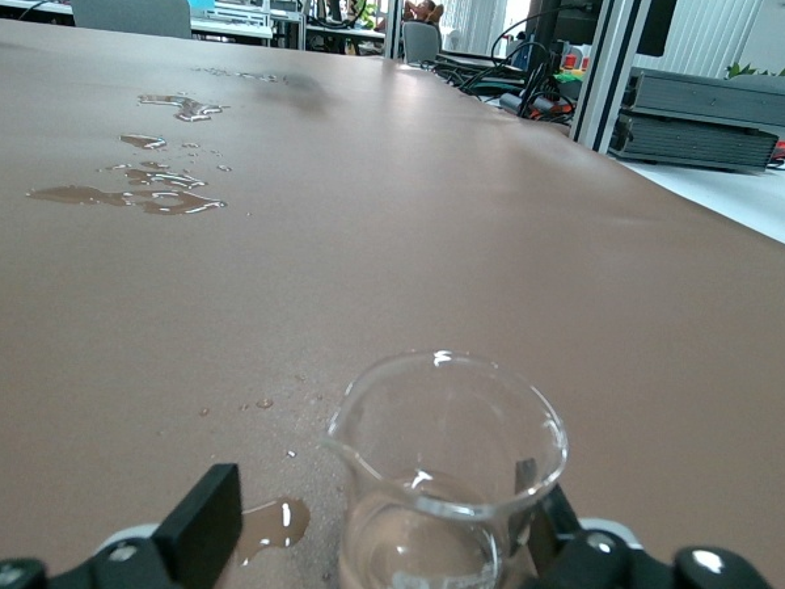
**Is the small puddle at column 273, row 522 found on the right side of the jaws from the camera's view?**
No

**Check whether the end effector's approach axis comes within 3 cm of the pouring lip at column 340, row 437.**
Yes

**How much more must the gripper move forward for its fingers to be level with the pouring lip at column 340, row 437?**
The remaining forward travel before the fingers are even with the pouring lip at column 340, row 437 is 1.6 cm.

